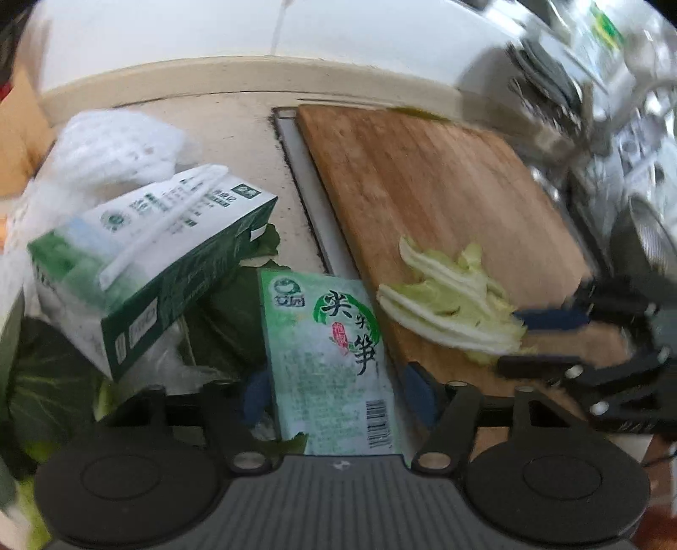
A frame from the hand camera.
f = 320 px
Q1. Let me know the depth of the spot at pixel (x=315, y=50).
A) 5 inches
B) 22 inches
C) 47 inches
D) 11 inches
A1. D

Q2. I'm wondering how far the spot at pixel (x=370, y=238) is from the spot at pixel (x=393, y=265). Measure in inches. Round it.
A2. 1 inch

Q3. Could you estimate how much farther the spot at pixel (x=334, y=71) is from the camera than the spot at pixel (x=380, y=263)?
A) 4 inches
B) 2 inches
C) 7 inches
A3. A

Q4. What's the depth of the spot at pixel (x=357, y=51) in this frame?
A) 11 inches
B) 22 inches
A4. A

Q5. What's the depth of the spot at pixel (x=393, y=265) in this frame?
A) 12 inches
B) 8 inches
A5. B

